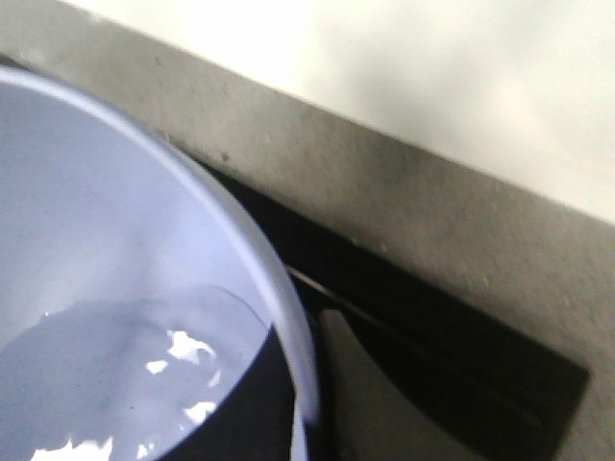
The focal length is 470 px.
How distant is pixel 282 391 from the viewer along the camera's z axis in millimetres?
79

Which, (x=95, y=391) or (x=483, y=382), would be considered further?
(x=483, y=382)

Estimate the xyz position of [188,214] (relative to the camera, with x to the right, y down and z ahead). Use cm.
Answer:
(-3.7, -0.2, 14.2)

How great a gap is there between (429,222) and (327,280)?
94 millimetres

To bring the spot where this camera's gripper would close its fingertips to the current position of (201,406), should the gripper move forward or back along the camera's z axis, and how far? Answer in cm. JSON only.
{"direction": "forward", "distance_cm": 4.2}

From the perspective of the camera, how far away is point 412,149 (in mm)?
408

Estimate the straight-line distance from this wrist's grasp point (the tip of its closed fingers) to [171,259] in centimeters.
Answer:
6.0

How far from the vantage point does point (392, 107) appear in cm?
39.8

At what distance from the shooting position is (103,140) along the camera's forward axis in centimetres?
13.0

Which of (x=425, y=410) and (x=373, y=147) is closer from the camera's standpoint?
(x=425, y=410)

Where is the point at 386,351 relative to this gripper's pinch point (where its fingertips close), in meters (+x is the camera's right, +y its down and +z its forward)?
(0.052, 0.061, 0.214)

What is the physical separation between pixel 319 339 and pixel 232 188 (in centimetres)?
33.7

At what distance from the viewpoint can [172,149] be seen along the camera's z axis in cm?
10.7

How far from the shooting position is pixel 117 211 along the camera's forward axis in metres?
0.149

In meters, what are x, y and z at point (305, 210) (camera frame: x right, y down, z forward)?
(-0.005, -0.008, 0.401)

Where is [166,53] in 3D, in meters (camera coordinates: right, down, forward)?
(-0.163, -0.188, 0.533)

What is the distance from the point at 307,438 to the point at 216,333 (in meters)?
0.075

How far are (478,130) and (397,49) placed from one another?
0.287 ft

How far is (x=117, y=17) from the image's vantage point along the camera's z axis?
0.558 meters

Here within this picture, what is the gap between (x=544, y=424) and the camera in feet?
0.956

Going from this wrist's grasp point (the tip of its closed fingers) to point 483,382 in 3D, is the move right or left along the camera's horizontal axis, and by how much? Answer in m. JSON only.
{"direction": "right", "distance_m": 0.112}

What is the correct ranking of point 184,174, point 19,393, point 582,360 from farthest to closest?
point 582,360 → point 19,393 → point 184,174

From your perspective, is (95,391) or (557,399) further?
(557,399)

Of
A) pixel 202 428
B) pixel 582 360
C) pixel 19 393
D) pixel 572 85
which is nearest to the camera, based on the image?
pixel 202 428

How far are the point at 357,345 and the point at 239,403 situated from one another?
0.092ft

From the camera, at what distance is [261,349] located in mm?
94
